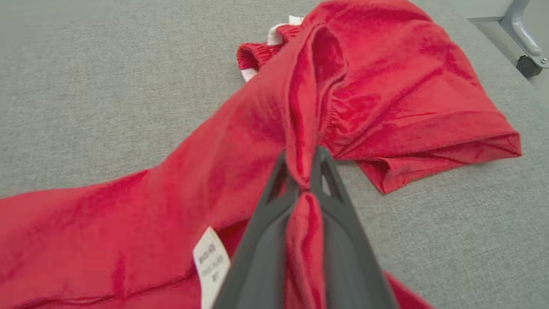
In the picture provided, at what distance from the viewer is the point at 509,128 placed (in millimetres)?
210

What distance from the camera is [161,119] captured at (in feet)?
0.800

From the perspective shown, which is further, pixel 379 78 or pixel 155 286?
pixel 379 78

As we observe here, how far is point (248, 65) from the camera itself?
0.264m

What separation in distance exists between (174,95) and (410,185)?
0.643 feet

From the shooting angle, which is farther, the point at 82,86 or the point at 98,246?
the point at 82,86

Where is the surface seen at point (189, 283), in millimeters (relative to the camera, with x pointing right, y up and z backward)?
(-46, -70, -179)

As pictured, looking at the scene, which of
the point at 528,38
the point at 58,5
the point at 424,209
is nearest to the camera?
the point at 424,209

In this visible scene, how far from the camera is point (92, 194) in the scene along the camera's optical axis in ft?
0.649

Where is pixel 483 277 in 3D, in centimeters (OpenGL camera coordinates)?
(13.4, -7.9, -19.9)

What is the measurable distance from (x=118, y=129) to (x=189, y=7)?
0.549ft

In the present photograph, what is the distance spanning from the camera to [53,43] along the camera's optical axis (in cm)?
28.7

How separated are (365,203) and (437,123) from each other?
0.076 metres

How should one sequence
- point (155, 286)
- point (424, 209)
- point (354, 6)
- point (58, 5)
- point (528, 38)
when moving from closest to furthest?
point (155, 286), point (424, 209), point (354, 6), point (58, 5), point (528, 38)

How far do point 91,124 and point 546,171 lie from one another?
1.170ft

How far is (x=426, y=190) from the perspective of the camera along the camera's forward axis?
22.8cm

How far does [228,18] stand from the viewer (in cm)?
32.0

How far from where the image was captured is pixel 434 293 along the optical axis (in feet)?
0.643

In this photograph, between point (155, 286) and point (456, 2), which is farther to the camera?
point (456, 2)

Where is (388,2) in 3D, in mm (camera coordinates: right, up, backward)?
(99, 132, -259)

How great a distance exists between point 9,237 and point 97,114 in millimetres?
99

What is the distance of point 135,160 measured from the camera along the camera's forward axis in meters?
0.226
